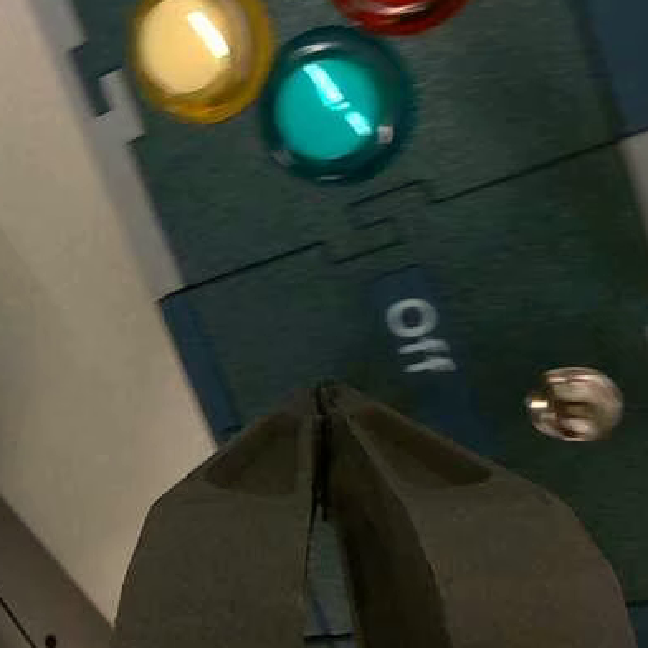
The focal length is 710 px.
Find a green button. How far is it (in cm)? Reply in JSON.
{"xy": [326, 96], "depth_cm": 14.0}
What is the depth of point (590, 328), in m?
0.144
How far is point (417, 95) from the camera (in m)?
0.143
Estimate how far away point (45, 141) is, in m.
0.274
